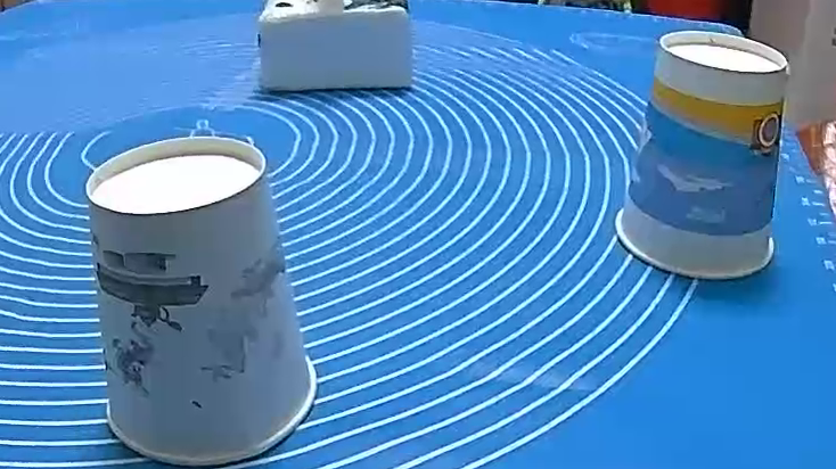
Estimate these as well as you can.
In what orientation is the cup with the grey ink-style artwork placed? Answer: Upside down
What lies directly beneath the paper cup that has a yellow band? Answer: A blue mat
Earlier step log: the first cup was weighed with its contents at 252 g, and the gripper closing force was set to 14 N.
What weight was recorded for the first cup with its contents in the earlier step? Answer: 252 g
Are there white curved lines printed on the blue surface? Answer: Yes, white curved lines are printed on the blue surface.
Width across the object at pixel x=197, y=310, please. Reply in plain English. Answer: 6 centimeters, roughly.
